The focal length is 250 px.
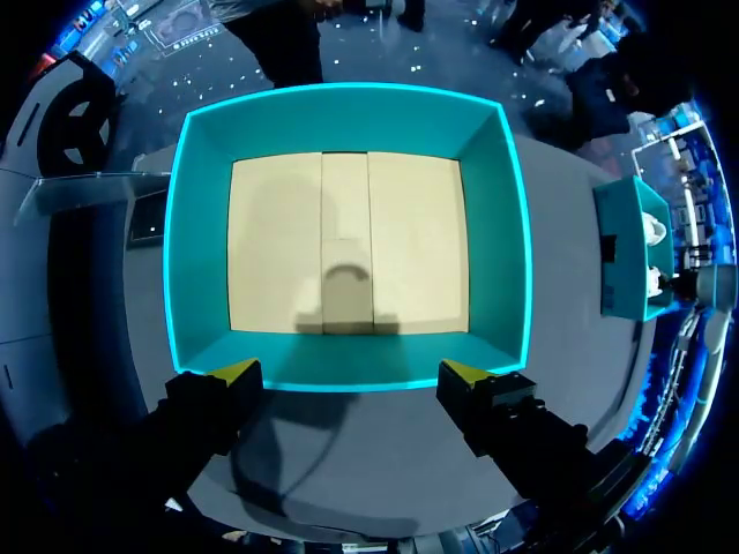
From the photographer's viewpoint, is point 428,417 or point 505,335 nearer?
point 505,335

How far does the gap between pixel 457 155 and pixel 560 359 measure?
17.36 inches

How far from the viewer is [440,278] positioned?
0.335m

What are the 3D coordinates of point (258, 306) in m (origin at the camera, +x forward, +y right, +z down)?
(0.326, -0.147, 0.043)

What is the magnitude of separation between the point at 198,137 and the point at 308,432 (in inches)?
17.93

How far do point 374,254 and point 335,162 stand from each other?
0.478 feet

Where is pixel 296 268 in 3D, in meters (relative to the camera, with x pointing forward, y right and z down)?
(0.327, -0.089, -0.011)

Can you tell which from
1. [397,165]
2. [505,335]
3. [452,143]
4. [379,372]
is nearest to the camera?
[379,372]

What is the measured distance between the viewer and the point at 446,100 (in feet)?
0.677

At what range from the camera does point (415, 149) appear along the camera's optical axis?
0.312 meters

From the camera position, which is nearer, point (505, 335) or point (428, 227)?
point (505, 335)

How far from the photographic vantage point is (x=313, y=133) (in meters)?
0.273

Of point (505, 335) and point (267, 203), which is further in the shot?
point (267, 203)

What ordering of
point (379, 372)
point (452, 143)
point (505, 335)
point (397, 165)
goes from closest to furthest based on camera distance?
1. point (379, 372)
2. point (505, 335)
3. point (452, 143)
4. point (397, 165)

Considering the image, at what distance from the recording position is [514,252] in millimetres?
223

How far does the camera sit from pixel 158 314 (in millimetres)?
323

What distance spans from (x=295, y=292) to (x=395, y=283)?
0.138 meters

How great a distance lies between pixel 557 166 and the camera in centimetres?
34.6

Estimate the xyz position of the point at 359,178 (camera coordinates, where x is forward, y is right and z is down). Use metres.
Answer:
(0.326, -0.002, -0.138)

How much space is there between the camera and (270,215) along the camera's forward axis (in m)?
0.323

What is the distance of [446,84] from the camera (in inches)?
39.57

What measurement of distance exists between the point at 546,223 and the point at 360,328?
0.380 metres

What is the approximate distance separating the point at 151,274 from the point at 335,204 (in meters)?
0.356
